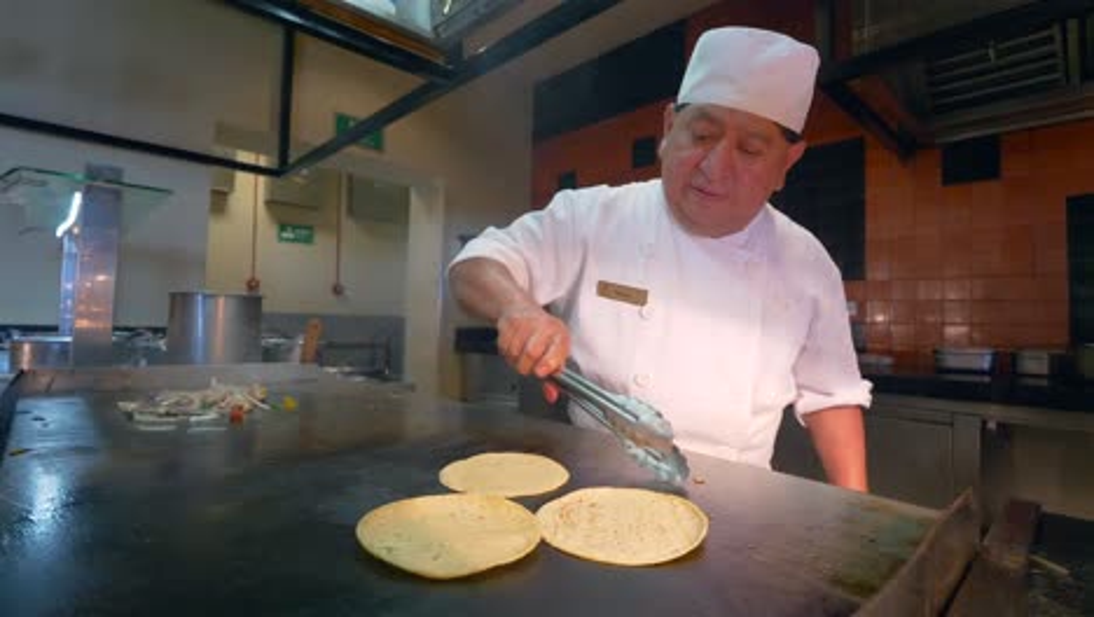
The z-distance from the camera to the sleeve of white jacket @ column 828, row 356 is 1.140 metres.
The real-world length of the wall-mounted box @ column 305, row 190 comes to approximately 0.377 metres.
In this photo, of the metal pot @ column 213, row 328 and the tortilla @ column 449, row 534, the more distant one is the metal pot.
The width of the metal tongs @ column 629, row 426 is 0.055 metres.
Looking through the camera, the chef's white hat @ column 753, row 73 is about 1.037 metres away.
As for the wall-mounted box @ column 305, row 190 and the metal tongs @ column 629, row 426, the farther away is the wall-mounted box.
